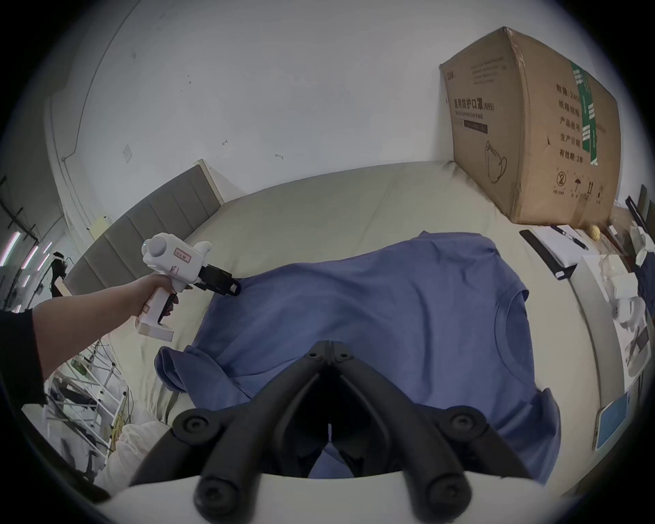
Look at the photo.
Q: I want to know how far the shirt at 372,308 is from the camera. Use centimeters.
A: 27.9
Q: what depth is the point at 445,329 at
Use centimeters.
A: 22.1
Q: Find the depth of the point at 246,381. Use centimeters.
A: 23.0
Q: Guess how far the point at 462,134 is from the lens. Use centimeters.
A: 55.8
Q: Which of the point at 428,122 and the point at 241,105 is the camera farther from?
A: point at 241,105
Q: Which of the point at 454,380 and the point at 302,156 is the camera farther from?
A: point at 302,156
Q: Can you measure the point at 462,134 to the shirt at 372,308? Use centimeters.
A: 82.1
